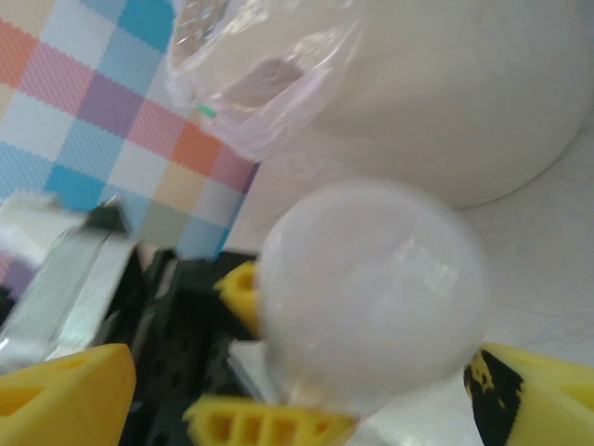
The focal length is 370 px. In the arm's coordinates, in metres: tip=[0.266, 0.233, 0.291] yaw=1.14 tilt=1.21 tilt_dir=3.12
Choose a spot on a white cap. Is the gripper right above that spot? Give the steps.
White cap: at (374, 281)
Spot straight below the gripper: (590, 422)
Gap right in the image ≈ 0.022 m, after correcting for the viewing angle (in raw pixels, the point is left of the landing spot)
Gap up in the image ≈ 0.017 m
Image right, in the arm's axes = (cos(yaw), sin(yaw)) = (cos(1.14), sin(1.14)) = (0.418, 0.909)
Image up, in the arm's axes = (-sin(yaw), cos(yaw)) = (-0.909, 0.418)
Move = gap right × image right + gap up × image up = 0.022 × (0.418, 0.909) + 0.017 × (-0.909, 0.418) = (-0.006, 0.027) m
Target = tip + move = (0.266, 0.233) + (-0.006, 0.027) = (0.260, 0.260) m
Distance to move = √((-0.006)² + 0.027²) = 0.028 m
Lined up (within 0.02 m)? 0.028 ≥ 0.02, so no
